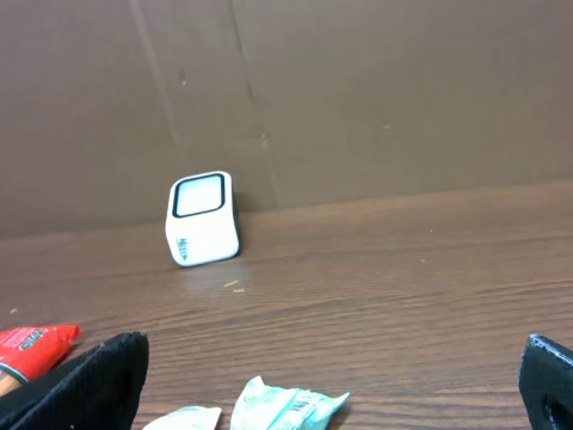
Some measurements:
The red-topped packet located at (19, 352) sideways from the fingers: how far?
29.2 cm to the left, roughly.
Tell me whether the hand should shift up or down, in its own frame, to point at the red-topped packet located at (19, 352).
It's down in the gripper's frame.
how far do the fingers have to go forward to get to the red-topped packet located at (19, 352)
Roughly 19.8 cm ahead of the tips.
